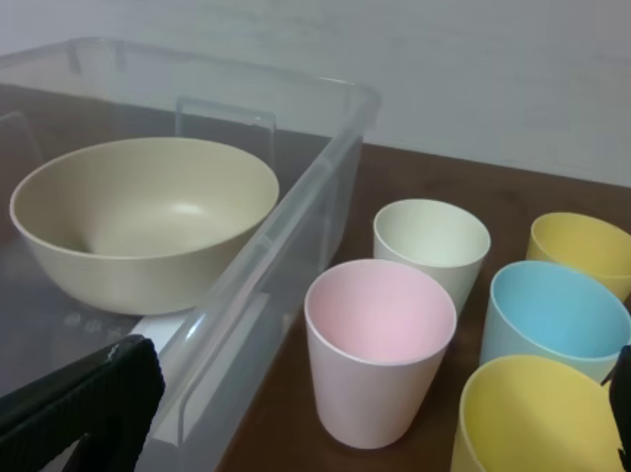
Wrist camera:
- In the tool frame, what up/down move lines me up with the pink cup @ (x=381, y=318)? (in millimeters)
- 107 mm down
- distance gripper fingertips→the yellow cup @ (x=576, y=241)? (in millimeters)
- 296 mm
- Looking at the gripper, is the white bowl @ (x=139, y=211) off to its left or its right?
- left
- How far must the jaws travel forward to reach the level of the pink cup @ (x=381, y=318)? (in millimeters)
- 159 mm
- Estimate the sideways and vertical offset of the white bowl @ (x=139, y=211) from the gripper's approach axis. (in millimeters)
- 194 mm left and 88 mm down
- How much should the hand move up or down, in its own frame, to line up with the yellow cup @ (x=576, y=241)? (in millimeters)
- 97 mm down
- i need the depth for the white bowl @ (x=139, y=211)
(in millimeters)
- 377 mm
